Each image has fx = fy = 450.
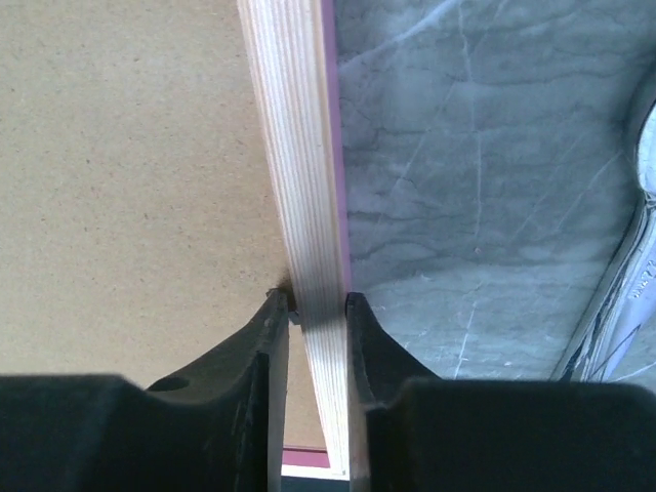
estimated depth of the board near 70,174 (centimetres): 12.9
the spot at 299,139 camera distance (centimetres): 10.2
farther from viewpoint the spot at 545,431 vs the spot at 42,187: spot at 42,187
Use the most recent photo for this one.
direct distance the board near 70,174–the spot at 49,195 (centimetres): 1.3
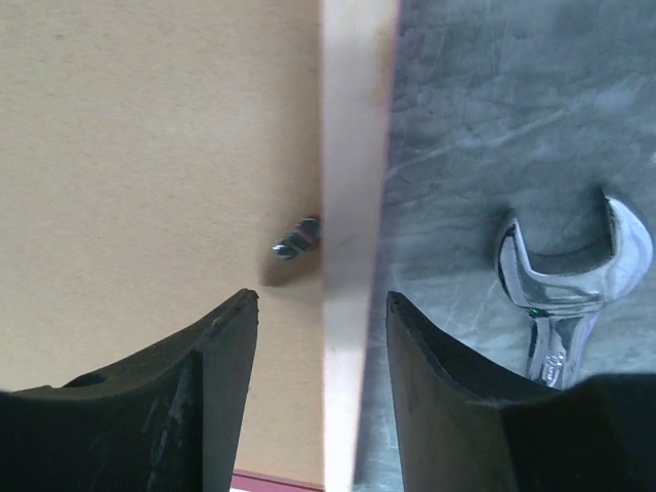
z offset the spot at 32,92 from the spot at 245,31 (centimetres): 2.4
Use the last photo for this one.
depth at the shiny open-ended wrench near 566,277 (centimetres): 13.5
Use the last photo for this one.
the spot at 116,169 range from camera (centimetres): 14.9
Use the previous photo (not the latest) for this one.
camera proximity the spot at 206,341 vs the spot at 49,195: spot at 49,195
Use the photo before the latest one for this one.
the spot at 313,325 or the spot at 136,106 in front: spot at 136,106
